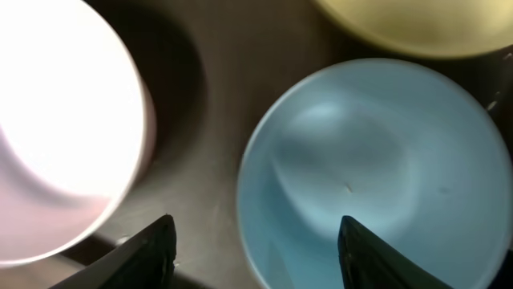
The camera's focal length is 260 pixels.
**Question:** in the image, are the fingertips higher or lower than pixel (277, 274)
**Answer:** In the image, the fingertips appear higher than pixel (277, 274).

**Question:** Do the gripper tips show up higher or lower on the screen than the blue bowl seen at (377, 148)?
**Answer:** The gripper tips are lower in the frame.

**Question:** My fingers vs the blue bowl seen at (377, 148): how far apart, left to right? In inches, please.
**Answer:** Probably 2.8 inches to the right.

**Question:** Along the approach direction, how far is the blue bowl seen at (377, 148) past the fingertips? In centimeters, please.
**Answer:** 6.6 centimeters along the approach axis.

